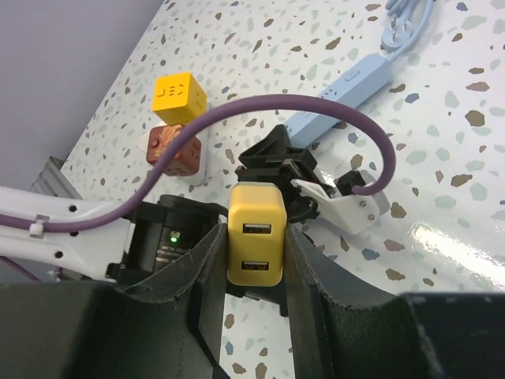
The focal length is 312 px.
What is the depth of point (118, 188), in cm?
59.3
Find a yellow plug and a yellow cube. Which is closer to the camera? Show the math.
Yellow plug: at (256, 241), depth: about 13.5 cm
Yellow cube: at (178, 93), depth: about 44.4 cm
Depths: 13.5 < 44.4
Answer: yellow plug
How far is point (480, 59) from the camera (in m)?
0.34
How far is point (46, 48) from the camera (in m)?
0.64
